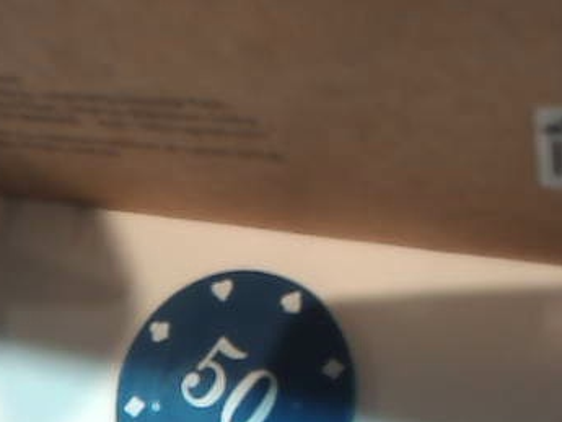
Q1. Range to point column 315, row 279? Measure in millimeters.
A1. 115 millimeters

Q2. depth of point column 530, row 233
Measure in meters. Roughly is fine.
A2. 0.10 meters

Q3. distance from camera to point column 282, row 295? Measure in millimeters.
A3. 115 millimeters

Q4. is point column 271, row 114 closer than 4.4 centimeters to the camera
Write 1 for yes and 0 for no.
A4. 0

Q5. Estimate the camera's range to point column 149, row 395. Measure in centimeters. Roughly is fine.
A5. 12 centimeters

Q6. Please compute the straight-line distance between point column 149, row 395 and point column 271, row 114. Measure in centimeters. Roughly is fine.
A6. 5 centimeters

